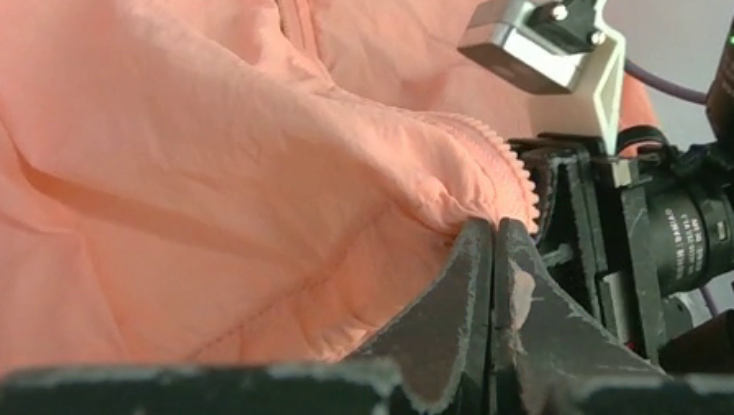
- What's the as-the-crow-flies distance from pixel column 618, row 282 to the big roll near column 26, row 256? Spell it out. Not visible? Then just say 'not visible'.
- not visible
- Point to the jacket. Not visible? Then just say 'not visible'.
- column 45, row 81
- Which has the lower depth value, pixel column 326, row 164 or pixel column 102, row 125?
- Pixel column 326, row 164.
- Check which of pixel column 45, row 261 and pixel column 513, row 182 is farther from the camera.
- Pixel column 45, row 261.
